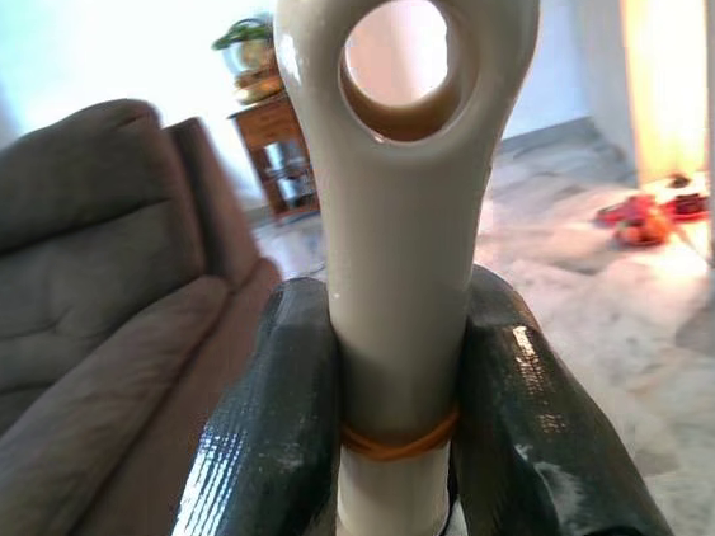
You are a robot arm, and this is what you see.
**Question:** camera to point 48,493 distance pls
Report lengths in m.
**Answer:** It's 0.742 m away.

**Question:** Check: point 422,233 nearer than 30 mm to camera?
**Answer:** No.

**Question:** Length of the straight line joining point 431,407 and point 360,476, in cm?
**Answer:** The distance is about 2.2 cm.

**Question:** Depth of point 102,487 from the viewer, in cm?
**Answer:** Looks like 76.5 cm.

